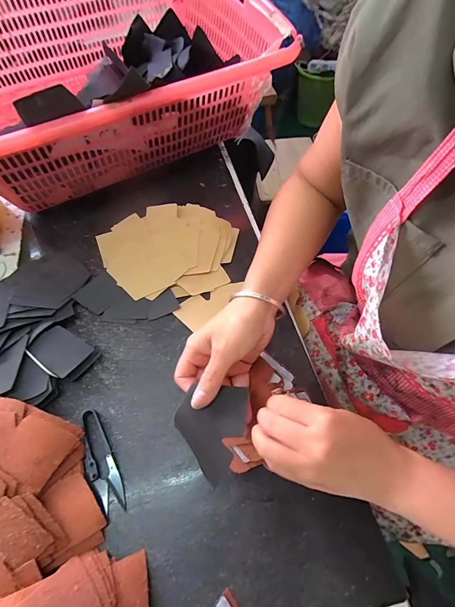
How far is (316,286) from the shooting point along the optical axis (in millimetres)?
414

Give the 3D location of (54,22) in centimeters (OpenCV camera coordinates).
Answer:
(-31.5, -50.8, 54.3)

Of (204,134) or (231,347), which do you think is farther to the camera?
(204,134)

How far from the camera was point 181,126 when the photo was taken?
450 mm

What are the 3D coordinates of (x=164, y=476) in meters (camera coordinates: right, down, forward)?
(-0.061, 0.167, 0.290)

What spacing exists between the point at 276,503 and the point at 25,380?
0.930 ft

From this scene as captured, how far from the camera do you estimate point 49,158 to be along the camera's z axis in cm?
38.8

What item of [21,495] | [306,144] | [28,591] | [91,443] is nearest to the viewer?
[28,591]

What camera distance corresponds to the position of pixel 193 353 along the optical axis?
0.970ft

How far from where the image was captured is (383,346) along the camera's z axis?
210 millimetres

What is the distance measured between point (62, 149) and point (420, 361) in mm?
455

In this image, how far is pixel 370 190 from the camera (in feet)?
0.90

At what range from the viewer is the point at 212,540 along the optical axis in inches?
10.41

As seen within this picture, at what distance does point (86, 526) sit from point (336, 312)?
34.9 cm

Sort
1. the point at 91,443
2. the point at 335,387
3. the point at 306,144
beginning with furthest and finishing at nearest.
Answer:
the point at 306,144
the point at 335,387
the point at 91,443

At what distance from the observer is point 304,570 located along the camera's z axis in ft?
0.84

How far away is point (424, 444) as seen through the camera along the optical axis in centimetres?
31.9

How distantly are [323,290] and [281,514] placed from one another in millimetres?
255

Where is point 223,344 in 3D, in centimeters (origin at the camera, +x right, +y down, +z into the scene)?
(-0.4, 3.7, 27.6)

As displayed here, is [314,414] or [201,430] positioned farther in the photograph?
[201,430]

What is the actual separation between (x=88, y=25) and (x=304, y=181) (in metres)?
0.54

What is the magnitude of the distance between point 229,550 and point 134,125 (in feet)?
1.61
